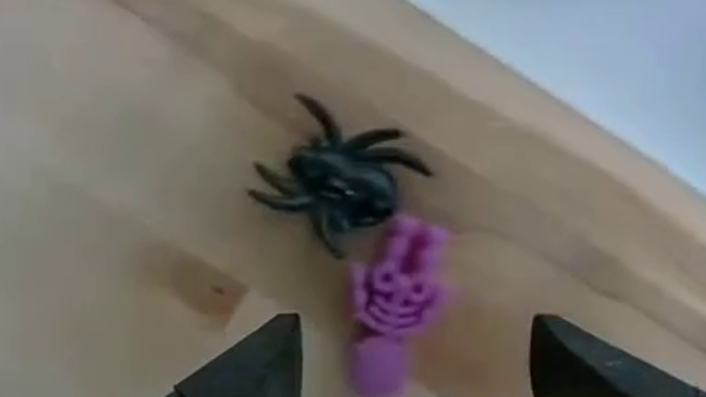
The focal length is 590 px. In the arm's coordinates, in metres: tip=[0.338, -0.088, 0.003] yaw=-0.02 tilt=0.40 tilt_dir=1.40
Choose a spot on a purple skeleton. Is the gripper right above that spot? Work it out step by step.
Purple skeleton: at (391, 298)
Where the gripper would land: (425, 345)
Offset right in the picture ≈ -0.006 m
Offset up in the picture ≈ 0.009 m
Picture right, in the arm's axes = (cos(yaw), sin(yaw)) = (cos(-0.02), sin(-0.02)) = (1.000, -0.020)
Picture up, in the arm's axes = (-sin(yaw), cos(yaw)) = (0.020, 1.000)
Move = offset right · picture right + offset up · picture up = -0.006 · (1.000, -0.020) + 0.009 · (0.020, 1.000) = (-0.006, 0.009) m
New position = tip + move = (0.338, -0.088) + (-0.006, 0.009) = (0.332, -0.079) m
Distance to move = √((-0.006)² + 0.009²) = 0.011 m
Lined up (within 0.02 m)? 0.011 < 0.02, so yes
